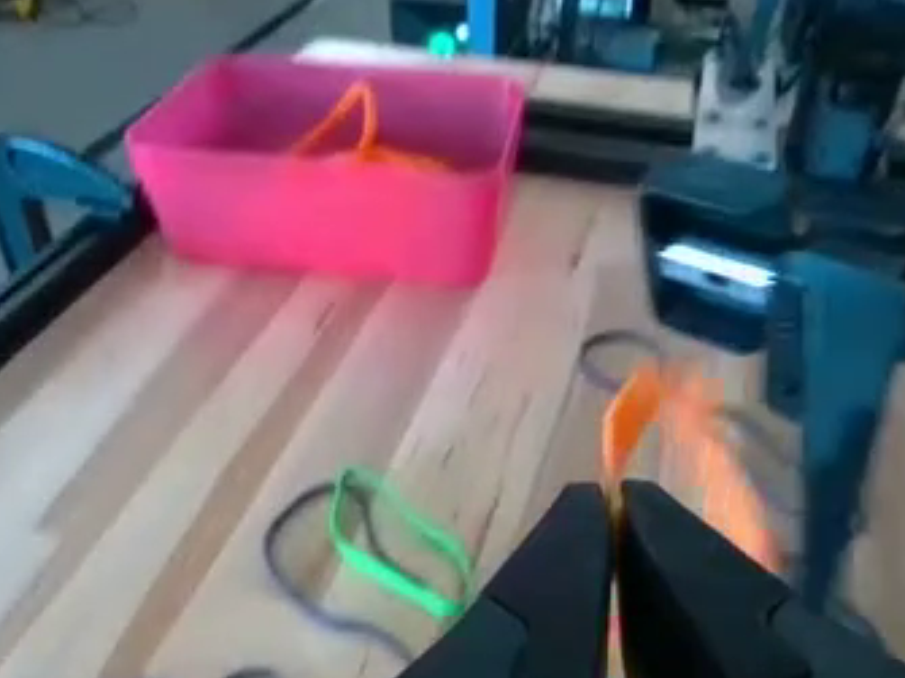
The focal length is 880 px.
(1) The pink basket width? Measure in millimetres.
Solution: 181 mm.
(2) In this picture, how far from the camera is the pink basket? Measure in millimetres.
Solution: 427 mm.
